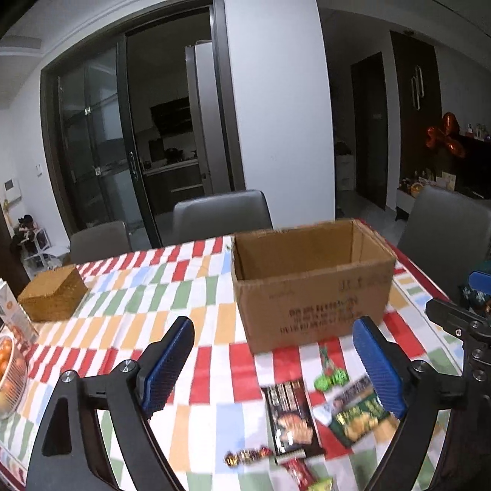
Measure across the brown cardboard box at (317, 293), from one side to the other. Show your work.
True span ~ 19.6 cm
Edge pixels: (307, 226), (324, 338)
Span in the image = sqrt((324 - 307)**2 + (338 - 226)**2) = 113 px
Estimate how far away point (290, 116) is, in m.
1.219
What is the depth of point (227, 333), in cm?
40.2
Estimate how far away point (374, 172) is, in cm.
284.3
